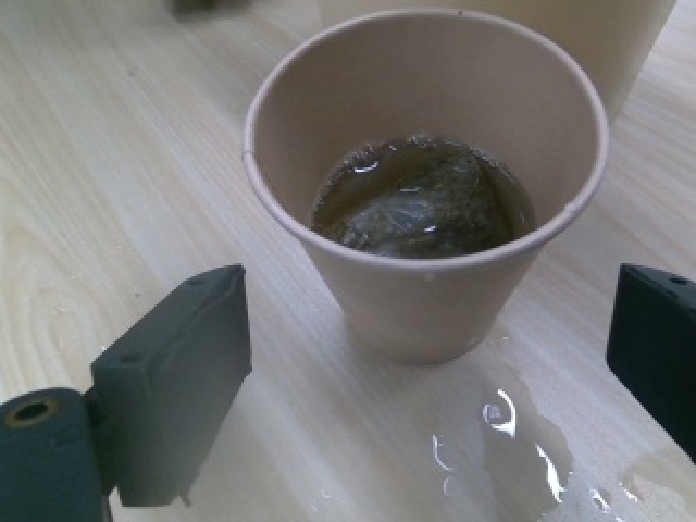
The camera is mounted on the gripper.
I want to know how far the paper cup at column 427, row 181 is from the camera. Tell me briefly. Looks like 5.3 in.
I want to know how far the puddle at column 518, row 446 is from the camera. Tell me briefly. Looks like 5.3 in.
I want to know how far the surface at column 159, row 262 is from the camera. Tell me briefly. Looks like 7.4 in.
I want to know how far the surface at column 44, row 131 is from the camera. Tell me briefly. Looks like 9.3 in.
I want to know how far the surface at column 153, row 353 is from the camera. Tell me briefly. Looks like 2.6 in.
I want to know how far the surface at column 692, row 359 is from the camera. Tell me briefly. Looks like 2.8 in.
